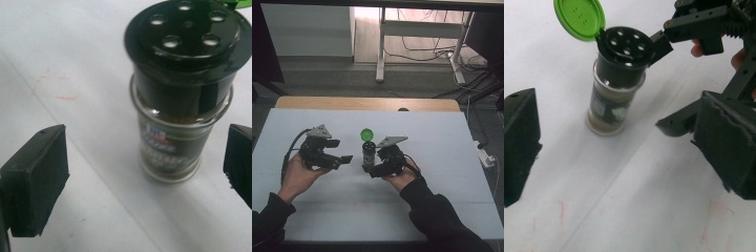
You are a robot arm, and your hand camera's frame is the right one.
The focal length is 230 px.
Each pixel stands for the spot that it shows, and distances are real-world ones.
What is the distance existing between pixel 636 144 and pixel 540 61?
6.02 inches

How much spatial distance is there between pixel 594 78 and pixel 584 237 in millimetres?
130

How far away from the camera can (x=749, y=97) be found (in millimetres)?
157

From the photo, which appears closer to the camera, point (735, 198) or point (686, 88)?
point (735, 198)

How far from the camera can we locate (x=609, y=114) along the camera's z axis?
0.200m

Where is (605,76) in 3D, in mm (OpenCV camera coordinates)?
(-18, -36, 166)

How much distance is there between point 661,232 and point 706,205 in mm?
53

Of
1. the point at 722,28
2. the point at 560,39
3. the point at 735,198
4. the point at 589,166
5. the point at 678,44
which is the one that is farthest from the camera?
the point at 678,44

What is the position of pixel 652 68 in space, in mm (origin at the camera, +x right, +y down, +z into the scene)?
(28, -74, 302)

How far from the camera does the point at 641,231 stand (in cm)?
19.8

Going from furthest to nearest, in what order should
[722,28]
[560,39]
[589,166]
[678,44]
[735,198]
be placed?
[678,44]
[560,39]
[735,198]
[589,166]
[722,28]

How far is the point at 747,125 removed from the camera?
0.270 ft

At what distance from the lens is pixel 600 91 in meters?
0.181

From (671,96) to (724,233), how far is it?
6.11 inches

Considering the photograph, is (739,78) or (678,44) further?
(678,44)

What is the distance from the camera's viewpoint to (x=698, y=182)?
9.31 inches

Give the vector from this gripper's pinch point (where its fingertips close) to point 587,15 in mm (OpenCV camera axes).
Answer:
(-22, -74, 50)

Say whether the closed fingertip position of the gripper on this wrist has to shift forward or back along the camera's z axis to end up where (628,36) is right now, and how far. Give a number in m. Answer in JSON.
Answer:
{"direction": "forward", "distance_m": 0.052}

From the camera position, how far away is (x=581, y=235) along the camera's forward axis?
0.603 ft

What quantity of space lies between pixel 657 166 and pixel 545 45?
202mm

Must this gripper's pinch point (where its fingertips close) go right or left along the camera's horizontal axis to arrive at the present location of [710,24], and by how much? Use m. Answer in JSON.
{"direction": "right", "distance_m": 0.068}

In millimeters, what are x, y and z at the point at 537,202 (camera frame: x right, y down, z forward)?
(-80, 65, 187)

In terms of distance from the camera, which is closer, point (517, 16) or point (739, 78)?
point (739, 78)

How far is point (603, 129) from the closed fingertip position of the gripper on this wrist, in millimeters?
120

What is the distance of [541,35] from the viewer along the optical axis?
0.287m

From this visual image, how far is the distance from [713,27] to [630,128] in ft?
0.395

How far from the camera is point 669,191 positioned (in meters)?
0.223
